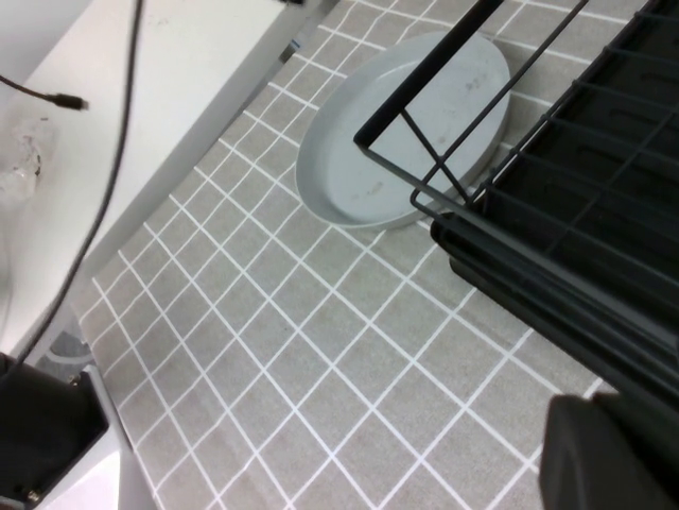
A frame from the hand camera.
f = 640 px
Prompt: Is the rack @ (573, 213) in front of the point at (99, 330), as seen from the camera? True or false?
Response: True

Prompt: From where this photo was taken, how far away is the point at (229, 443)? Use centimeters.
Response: About 45.9 centimeters

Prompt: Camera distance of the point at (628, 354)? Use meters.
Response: About 0.306 meters

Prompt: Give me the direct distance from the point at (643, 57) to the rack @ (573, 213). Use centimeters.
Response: About 12.4 centimeters

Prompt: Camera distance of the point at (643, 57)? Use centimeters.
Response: About 41.3 centimeters

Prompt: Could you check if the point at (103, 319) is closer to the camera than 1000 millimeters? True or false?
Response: True

